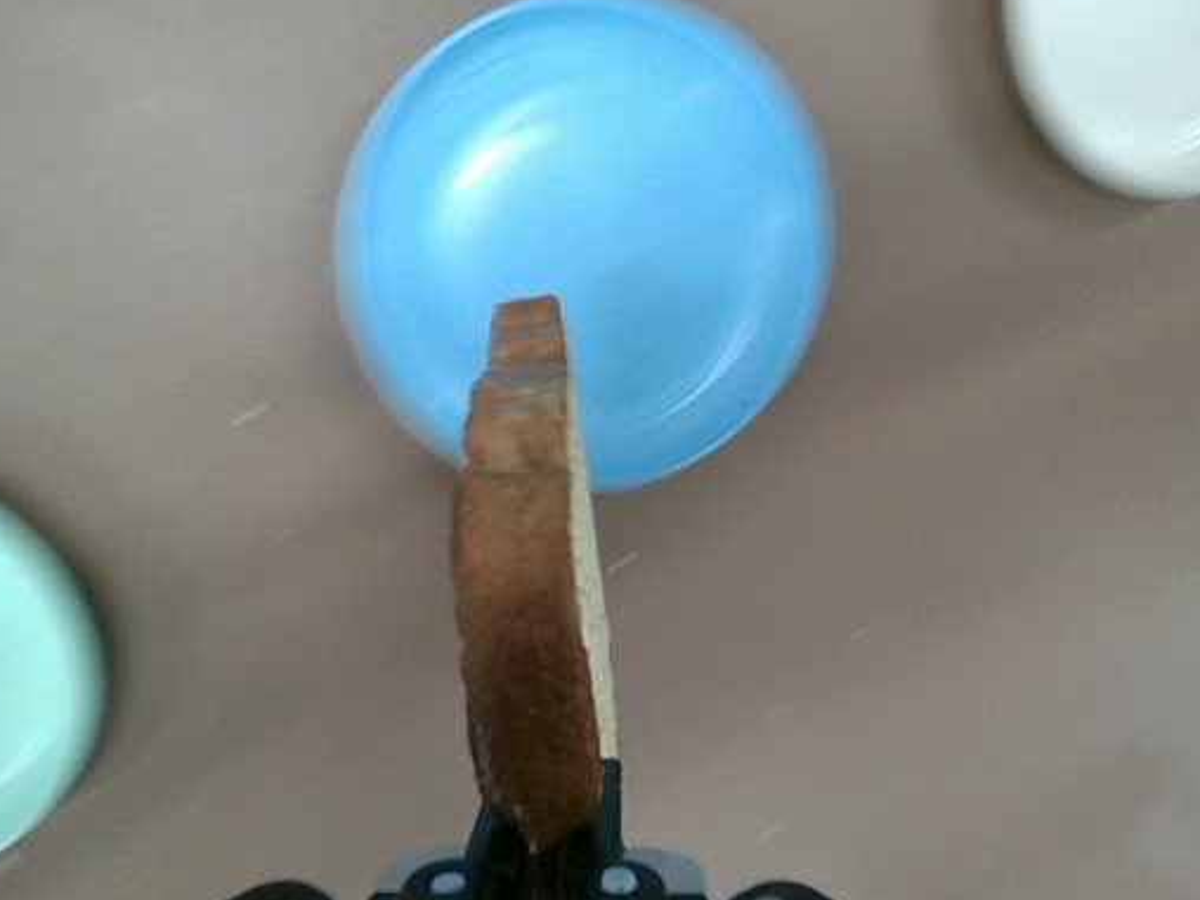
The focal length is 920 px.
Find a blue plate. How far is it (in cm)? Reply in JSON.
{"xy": [596, 147], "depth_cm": 37.4}
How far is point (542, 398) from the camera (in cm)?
14.5
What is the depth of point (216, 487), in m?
0.389
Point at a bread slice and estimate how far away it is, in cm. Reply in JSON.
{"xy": [535, 631], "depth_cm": 11.6}
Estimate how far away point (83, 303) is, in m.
0.358
